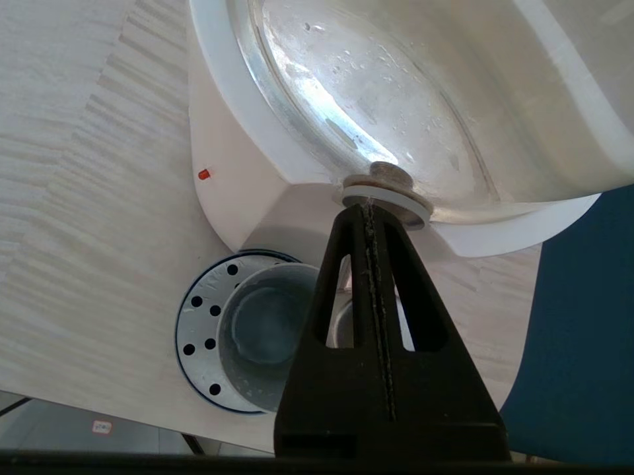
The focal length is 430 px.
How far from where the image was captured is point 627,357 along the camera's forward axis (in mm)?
835

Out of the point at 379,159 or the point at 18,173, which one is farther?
the point at 18,173

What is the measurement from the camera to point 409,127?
0.149m

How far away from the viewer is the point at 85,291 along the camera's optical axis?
33.3 cm

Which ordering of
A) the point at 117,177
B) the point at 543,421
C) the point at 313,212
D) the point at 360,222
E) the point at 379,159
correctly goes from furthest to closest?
the point at 543,421 → the point at 117,177 → the point at 313,212 → the point at 379,159 → the point at 360,222

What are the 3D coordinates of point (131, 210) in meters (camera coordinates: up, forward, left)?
(0.023, 0.351, 0.153)

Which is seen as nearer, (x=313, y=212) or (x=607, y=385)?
(x=313, y=212)

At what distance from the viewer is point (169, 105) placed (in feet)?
1.226

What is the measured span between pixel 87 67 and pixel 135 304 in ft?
0.675

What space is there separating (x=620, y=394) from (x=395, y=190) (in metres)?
0.957

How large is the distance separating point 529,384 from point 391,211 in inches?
30.74

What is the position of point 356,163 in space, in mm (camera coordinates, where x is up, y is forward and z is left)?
(24, 139, -13)

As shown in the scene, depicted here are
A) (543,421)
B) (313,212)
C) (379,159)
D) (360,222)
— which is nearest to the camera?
(360,222)

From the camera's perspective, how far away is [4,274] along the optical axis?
32.2 centimetres

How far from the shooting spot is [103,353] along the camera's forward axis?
0.330 m

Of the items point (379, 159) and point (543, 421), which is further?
point (543, 421)

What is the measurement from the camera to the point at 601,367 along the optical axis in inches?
32.04

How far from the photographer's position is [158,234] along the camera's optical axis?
0.354 metres

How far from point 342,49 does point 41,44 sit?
33.3cm

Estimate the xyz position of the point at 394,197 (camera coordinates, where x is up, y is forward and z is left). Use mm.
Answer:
(12, 131, -24)

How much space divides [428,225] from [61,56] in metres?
0.364

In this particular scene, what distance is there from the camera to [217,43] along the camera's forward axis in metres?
0.137

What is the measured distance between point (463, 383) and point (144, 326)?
1.033ft
